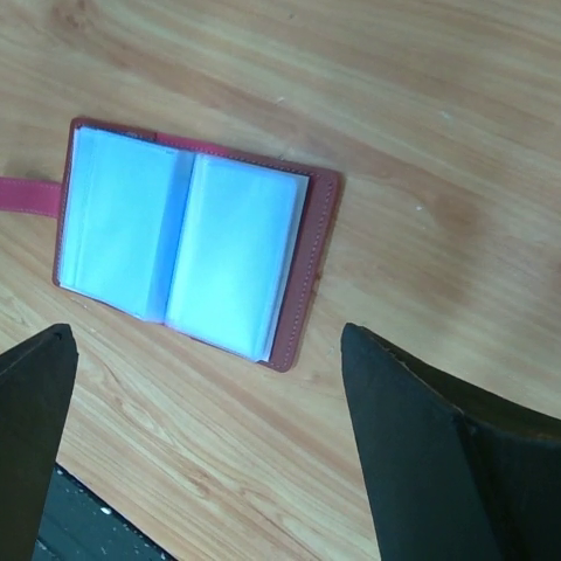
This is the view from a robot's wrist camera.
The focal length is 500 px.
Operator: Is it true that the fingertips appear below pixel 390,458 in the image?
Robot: No.
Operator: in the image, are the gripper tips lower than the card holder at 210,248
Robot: Yes.
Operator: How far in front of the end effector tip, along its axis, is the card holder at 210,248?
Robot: Still 97 millimetres.
